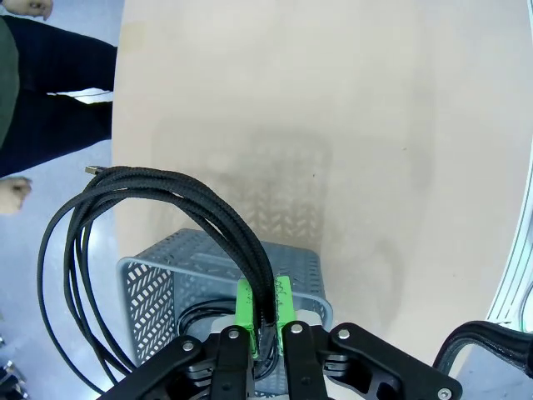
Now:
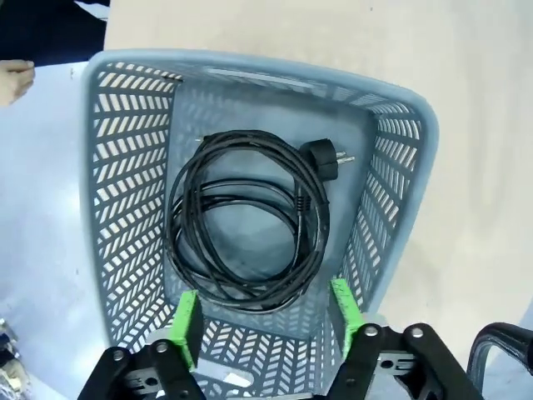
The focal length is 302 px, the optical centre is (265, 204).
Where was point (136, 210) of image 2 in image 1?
[156, 321]
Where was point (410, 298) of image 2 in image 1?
hidden
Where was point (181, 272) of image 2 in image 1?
hidden
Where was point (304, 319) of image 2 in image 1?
[278, 379]
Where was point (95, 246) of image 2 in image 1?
[134, 353]
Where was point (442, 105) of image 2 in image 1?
[368, 241]
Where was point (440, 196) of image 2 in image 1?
[370, 300]
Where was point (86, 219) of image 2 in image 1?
[128, 340]
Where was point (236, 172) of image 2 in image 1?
[221, 291]
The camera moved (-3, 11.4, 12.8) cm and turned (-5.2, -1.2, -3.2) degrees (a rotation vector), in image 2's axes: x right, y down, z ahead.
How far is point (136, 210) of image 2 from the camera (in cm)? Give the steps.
Same point in image 1: (156, 321)
Lens distortion: too large to triangulate
Depth ≈ 27.1 cm
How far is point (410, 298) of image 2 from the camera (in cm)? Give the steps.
Same point in image 1: hidden, so can't triangulate
Depth ≈ 31.5 cm
